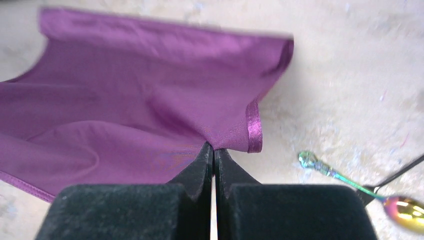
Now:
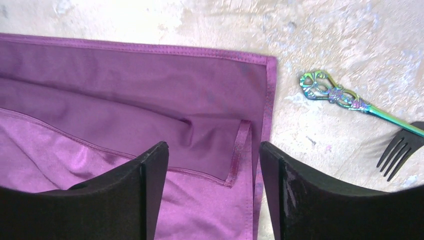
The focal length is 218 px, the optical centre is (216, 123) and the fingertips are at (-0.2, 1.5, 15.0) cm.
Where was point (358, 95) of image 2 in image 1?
[331, 166]
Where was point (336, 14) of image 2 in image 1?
[316, 124]
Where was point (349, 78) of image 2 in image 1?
[326, 157]
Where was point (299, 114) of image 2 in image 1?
[299, 174]
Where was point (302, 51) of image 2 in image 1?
[300, 140]
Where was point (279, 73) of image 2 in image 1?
[288, 150]
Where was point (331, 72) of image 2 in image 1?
[315, 152]
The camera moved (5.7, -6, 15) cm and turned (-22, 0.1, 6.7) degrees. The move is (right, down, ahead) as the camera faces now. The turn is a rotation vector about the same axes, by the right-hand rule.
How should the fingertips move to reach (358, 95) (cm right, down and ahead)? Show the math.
Same point in image 1: (331, 166)
Lens distortion: small, but the shift is too small to rely on once the turn is undone
Depth ~ 18.6 cm
Right of the camera ~ 12.3 cm
Down from the camera ~ -2.5 cm
From the fingertips = (right, down, depth) - fingertips = (12.3, -2.5, 18.6) - (-0.2, 1.5, 15.0) = (12.5, -4.0, 3.6) cm
Between the fingers? no
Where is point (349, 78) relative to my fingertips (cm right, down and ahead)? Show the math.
Same point in image 1: (326, 157)
Lens distortion: small
With the camera's turn undone = (326, 157) rotated by (22, -0.1, -6.7) degrees = (327, 59)
Parallax in x = 327 - 349 = -22 px
Pixels from centre = 327 - 216 = 111 px
Depth = (focal length * move right - pixels from centre * move ahead) / parallax = (218 * 5.7 - 111 * 15) / (-22) = (1242.6 - 1665) / (-22) = -422.4 / (-22) = 19.2 cm
Right of the camera ~ 12.0 cm
Down from the camera ~ -4.0 cm
From the fingertips = (right, down, depth) - fingertips = (12.0, -4.0, 19.2) - (-0.2, 1.5, 15.0) = (12.2, -5.5, 4.2) cm
Between the fingers? no
